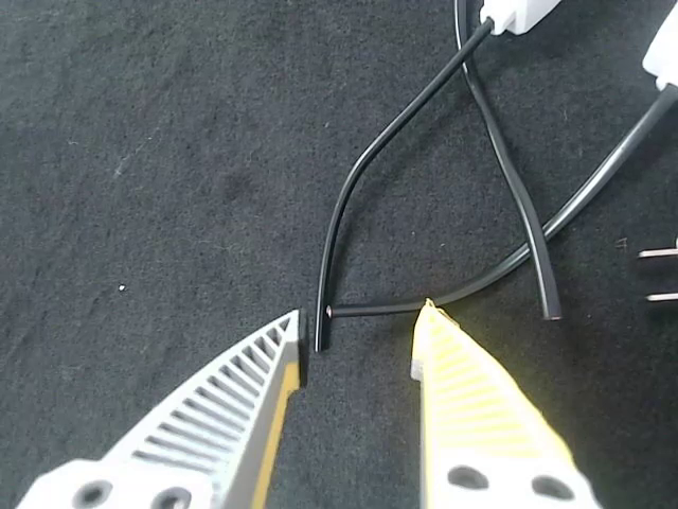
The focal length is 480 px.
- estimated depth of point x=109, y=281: 7.7 inches
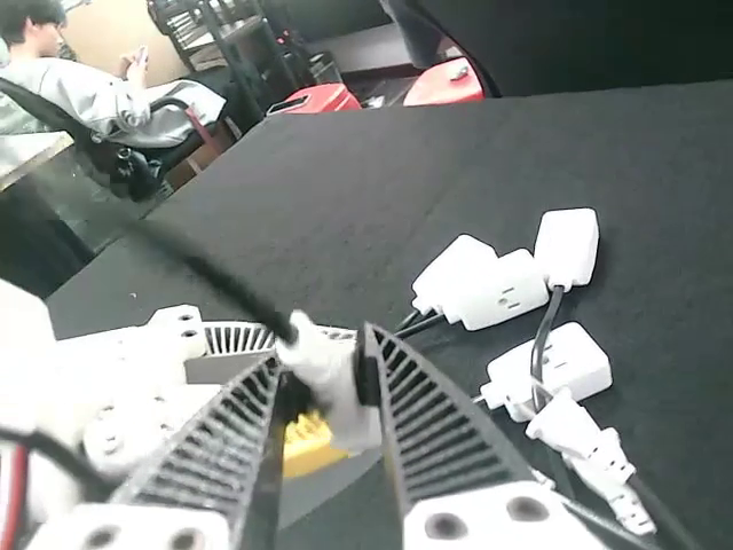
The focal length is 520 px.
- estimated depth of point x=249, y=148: 24.2 inches
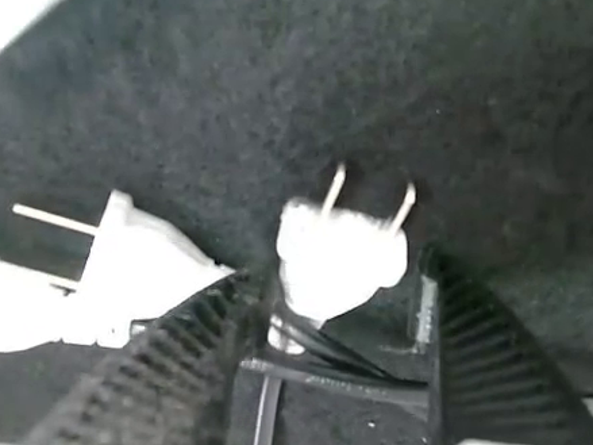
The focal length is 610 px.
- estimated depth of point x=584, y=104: 3.8 inches
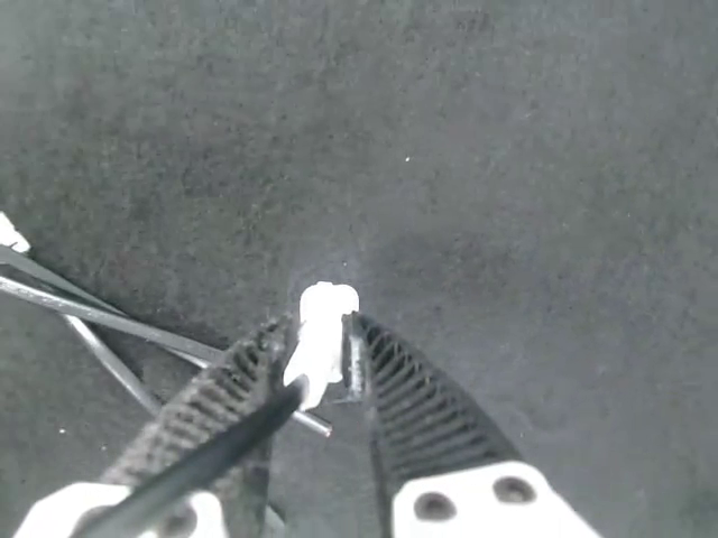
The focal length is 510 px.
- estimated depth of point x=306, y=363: 4.6 inches
